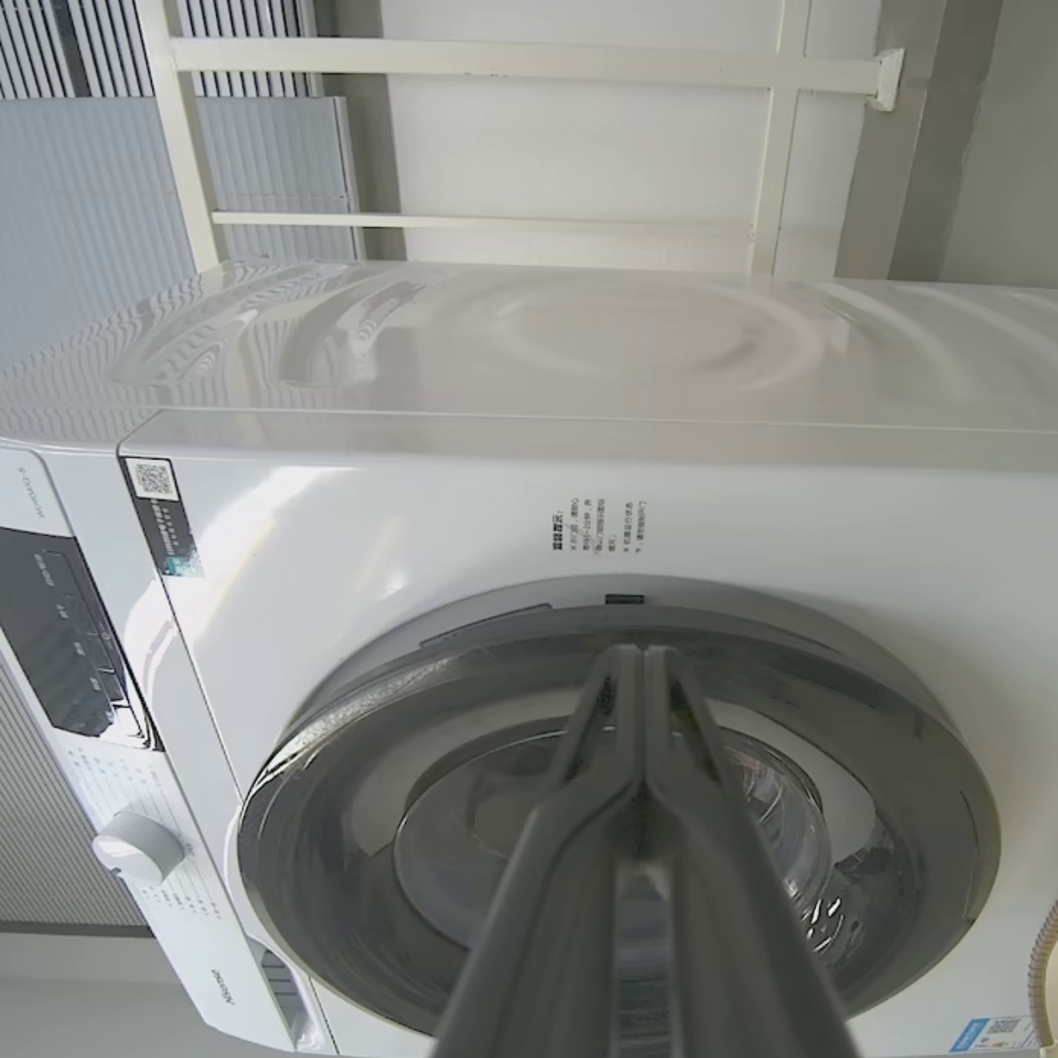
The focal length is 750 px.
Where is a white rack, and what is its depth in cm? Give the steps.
Position in the image: (786, 73)
Endpoints: (165, 137), (792, 137)
Apparent size = 792 - 165 = 627 px
Actual size ~ 76.8 cm
Distance from the camera = focal length * actual size / apparent size = 750 * 76.8 / 627 = 91.9 cm
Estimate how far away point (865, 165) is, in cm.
96.9
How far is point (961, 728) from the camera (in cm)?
41.5
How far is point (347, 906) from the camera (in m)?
0.456
